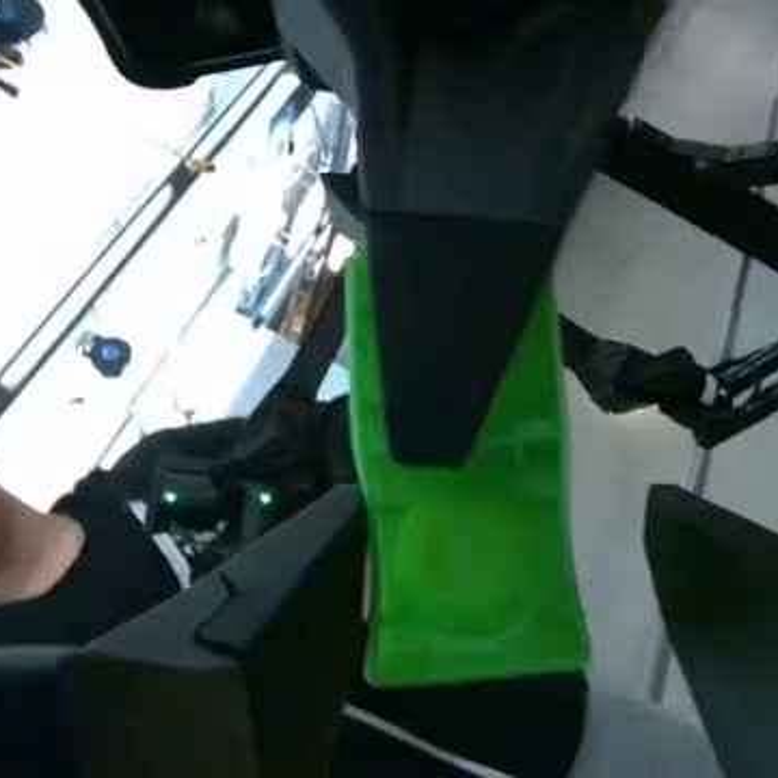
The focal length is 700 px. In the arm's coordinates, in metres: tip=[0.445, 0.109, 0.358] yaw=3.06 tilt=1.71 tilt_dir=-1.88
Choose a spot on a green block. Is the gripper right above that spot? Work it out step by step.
Green block: pixel (476, 616)
Spot straight below the gripper: (507, 512)
Gap right in the image ≈ -0.013 m
Gap up in the image ≈ -0.012 m
Image right, in the arm's axes = (cos(yaw), sin(yaw)) = (cos(3.06), sin(3.06)) = (-0.997, 0.082)
Image up, in the arm's axes = (-sin(yaw), cos(yaw)) = (-0.082, -0.997)
Move = gap right × image right + gap up × image up = -0.013 × (-0.997, 0.082) + (-0.012) × (-0.082, -0.997) = (0.014, 0.011) m
Goal = tip + move = (0.445, 0.109) + (0.014, 0.011) = (0.459, 0.120) m
Distance to move = √(0.014² + 0.011²) = 0.018 m
Lined up (within 0.02 m)? 0.018 < 0.02, so yes
